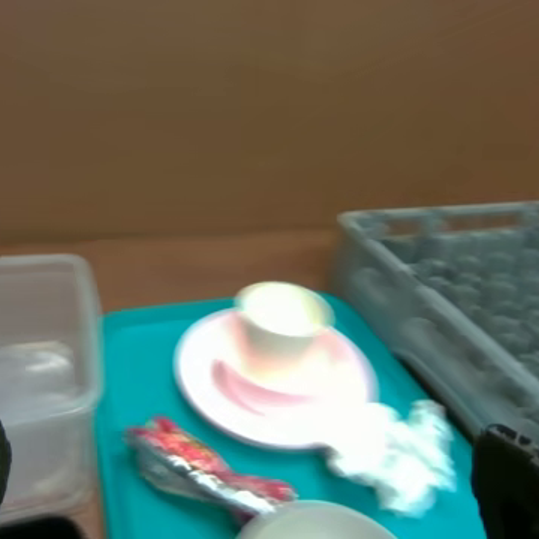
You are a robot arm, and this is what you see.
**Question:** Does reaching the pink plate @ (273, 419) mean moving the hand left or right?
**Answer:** Hmm, right.

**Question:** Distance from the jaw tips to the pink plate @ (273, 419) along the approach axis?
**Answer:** Approximately 25 centimetres.

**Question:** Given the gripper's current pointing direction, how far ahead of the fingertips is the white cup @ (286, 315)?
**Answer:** Roughly 29 centimetres.

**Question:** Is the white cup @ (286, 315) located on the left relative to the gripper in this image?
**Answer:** No

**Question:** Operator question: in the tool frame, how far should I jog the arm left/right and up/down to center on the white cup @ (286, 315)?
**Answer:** The alignment correction needed for the white cup @ (286, 315) in the tool frame is 4 centimetres to the right and 15 centimetres down.

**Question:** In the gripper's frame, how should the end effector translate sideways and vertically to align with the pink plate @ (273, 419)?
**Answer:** It's 3 centimetres to the right and 23 centimetres down in the gripper's frame.

